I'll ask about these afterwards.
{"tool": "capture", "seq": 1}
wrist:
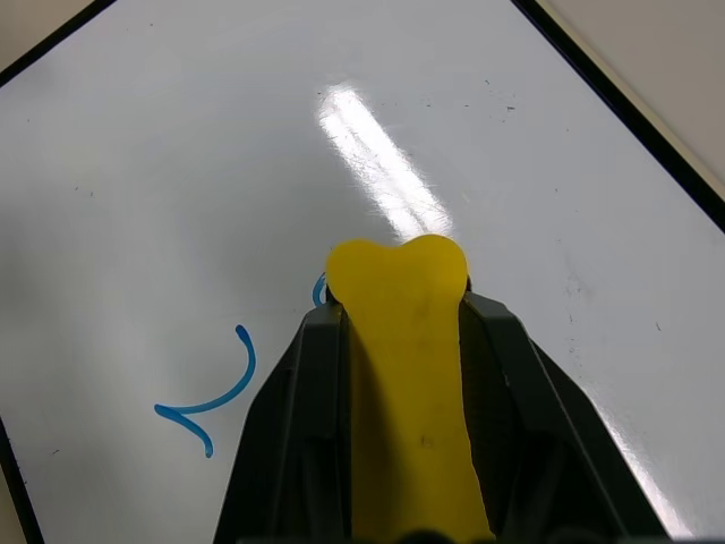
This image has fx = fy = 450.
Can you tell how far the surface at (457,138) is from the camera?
roughly 6.2 inches
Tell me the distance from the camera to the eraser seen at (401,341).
roughly 3.6 inches
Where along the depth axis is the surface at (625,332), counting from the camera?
roughly 5.4 inches
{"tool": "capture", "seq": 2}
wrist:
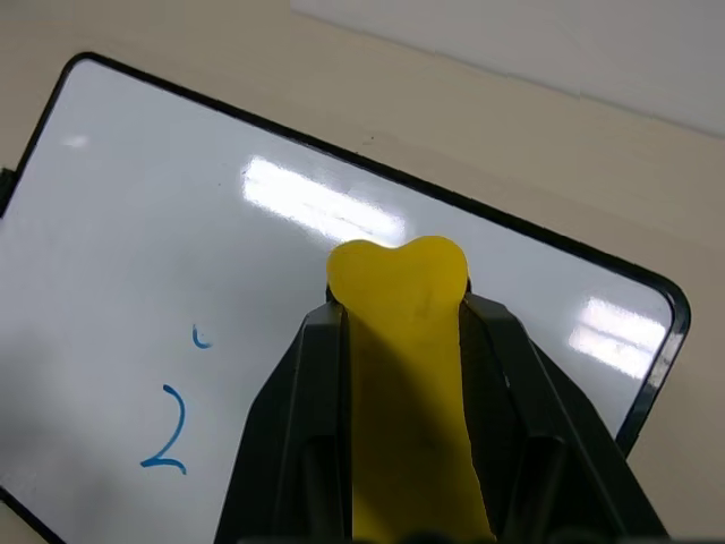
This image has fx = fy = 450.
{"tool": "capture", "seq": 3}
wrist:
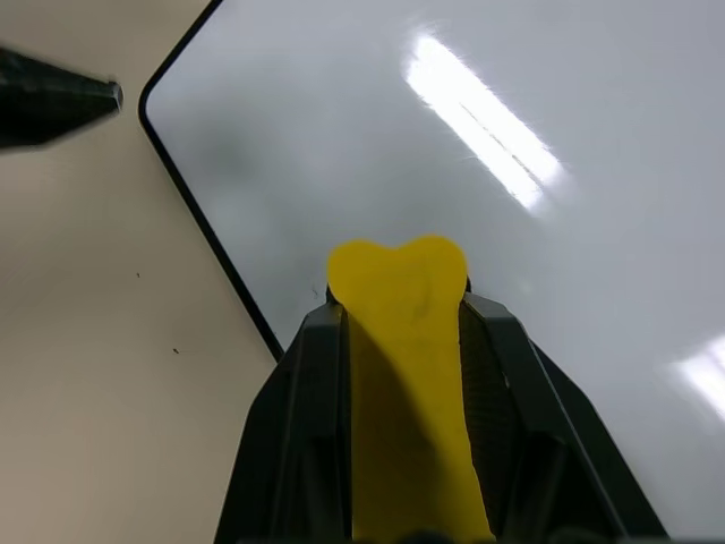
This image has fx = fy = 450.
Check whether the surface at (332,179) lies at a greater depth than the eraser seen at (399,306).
yes
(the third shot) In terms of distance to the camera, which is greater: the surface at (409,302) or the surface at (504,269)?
the surface at (504,269)
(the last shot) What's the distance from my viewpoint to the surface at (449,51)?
roughly 5.2 inches
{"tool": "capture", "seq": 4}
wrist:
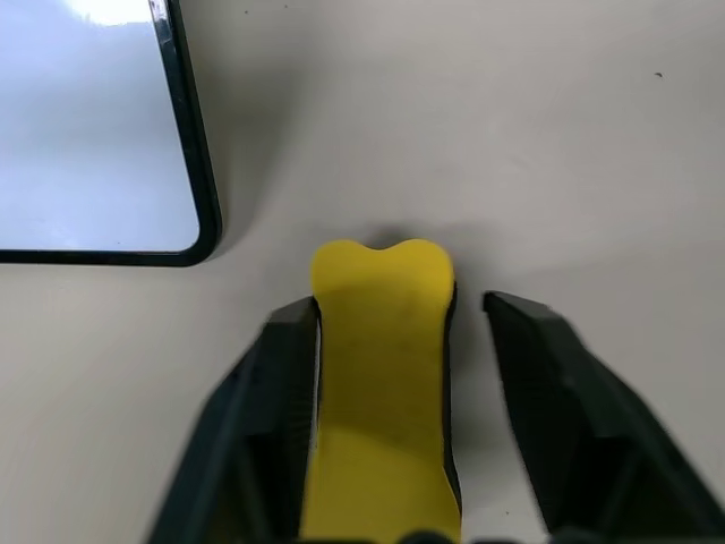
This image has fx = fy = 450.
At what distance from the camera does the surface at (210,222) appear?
roughly 4.3 inches
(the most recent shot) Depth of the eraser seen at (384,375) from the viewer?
roughly 3.9 inches
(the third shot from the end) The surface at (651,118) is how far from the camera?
roughly 6.4 inches
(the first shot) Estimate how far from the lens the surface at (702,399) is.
roughly 5.1 inches
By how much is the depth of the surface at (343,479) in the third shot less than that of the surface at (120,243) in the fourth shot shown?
1.9 inches
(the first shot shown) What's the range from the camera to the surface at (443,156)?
roughly 6.2 inches
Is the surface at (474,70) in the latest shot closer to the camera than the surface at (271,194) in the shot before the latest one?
yes
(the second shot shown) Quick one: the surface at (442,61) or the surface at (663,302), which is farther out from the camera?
the surface at (442,61)
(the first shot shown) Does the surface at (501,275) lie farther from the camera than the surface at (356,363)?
yes
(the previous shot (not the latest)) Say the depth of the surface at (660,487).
roughly 4.0 inches
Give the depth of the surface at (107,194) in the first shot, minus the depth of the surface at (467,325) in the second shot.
4.0 inches
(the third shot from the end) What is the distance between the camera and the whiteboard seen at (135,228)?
roughly 7.5 inches
